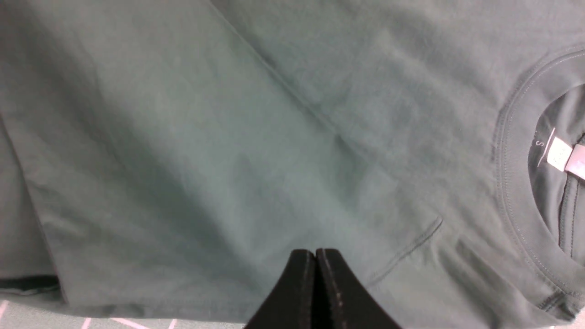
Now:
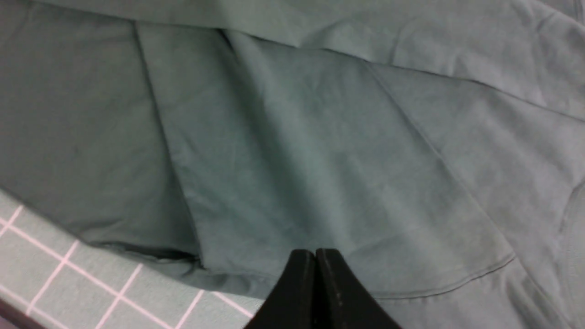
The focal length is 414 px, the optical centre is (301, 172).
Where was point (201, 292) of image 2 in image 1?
[88, 320]
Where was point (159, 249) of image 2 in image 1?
[23, 278]
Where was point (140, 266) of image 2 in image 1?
[5, 302]
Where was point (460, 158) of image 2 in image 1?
[371, 99]
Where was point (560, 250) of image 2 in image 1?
[496, 181]
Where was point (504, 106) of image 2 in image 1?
[408, 32]
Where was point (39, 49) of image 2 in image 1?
out of view
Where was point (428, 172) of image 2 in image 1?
[338, 121]
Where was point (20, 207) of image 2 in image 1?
out of view
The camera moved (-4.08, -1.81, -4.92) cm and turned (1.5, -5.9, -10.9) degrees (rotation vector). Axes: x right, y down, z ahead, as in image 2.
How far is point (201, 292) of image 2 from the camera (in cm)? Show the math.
Same point in image 1: (88, 320)
Lens distortion: small
Corrected for the turn = (88, 320) rotated by (-1.5, 5.9, 10.9) degrees = (114, 287)
Shift in x = 114 - 201 = -87 px
Pixels from centre = 114 - 301 = -187 px
Depth = (focal length × move right - pixels from centre × move ahead) / shift = (414 × (-4.08) - (-187) × (-4.92)) / (-87) = (-1689.12 - 920.04) / (-87) = -2609.16 / (-87) = 30.0 cm
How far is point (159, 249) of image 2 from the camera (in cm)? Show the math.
Same point in image 1: (23, 278)
Lens distortion: small
Corrected for the turn = (23, 278) rotated by (-1.5, 5.9, 10.9) degrees = (65, 235)
Shift in x = 65 - 159 = -94 px
Pixels from centre = 65 - 301 = -236 px
Depth = (focal length × move right - pixels from centre × move ahead) / shift = (414 × (-4.08) - (-236) × (-4.92)) / (-94) = (-1689.12 - 1161.12) / (-94) = -2850.24 / (-94) = 30.3 cm
